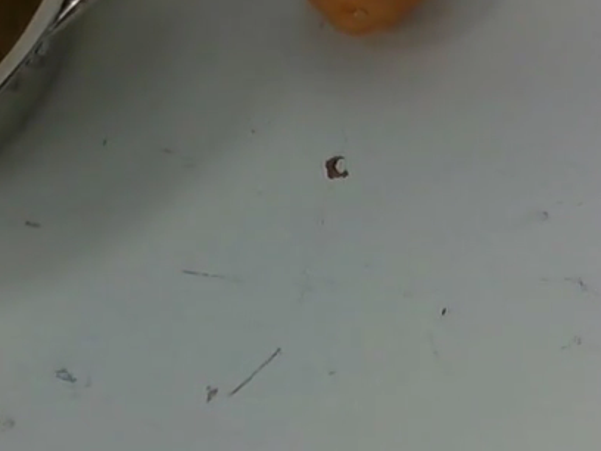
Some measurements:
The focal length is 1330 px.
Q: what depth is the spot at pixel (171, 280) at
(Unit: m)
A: 0.486 metres
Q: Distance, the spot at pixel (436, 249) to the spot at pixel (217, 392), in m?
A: 0.094 metres
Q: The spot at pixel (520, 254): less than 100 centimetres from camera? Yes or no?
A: yes
